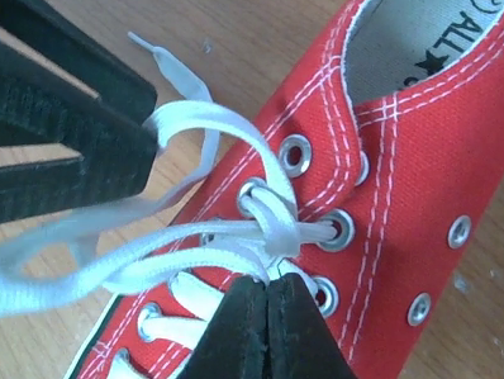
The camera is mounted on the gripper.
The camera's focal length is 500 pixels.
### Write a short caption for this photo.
Black gripper fingers handle the white laces of a red canvas sneaker.

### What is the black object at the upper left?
It is a black gripper finger, likely part of the robot or hand-held gripper.

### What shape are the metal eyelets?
The metal eyelets are round rings.

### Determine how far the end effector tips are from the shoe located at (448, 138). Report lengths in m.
0.053

